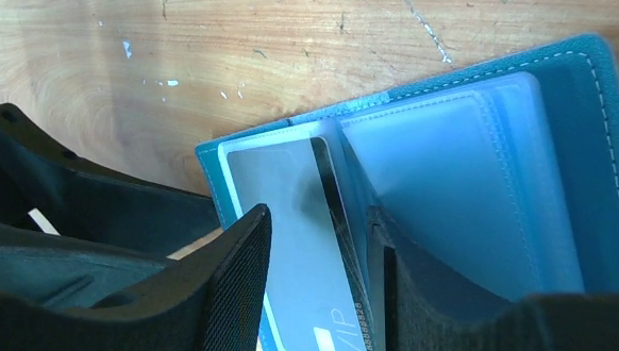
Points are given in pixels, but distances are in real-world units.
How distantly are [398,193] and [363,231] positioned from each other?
2.1 centimetres

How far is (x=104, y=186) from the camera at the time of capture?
0.214m

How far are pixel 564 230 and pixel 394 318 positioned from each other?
0.049 meters

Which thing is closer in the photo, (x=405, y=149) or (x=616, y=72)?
(x=616, y=72)

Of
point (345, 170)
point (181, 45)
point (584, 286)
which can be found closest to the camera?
point (584, 286)

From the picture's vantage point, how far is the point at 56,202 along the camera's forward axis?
0.216 m

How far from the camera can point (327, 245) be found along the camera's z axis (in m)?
0.156

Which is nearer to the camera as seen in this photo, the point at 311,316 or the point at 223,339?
the point at 223,339

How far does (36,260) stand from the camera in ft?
0.556

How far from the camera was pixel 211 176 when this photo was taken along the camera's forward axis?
0.634 ft

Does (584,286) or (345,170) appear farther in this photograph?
(345,170)

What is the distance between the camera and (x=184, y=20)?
0.200 m

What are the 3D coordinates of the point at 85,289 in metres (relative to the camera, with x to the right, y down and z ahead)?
(-0.083, 0.042, 0.176)

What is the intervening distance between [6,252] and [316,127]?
0.378ft

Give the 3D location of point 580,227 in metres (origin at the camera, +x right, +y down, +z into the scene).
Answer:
(0.065, 0.012, 0.105)

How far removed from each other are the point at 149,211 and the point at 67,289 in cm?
5.3

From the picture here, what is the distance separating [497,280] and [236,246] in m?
0.068

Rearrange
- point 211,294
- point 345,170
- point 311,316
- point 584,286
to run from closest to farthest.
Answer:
point 211,294, point 584,286, point 345,170, point 311,316

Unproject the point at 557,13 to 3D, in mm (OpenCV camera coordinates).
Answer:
(58, -38, 101)

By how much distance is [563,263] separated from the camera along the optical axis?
10.6 centimetres

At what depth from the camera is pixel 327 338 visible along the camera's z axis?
0.554ft

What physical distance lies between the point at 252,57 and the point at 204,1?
3.5 cm

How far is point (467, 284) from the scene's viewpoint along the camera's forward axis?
8.4cm
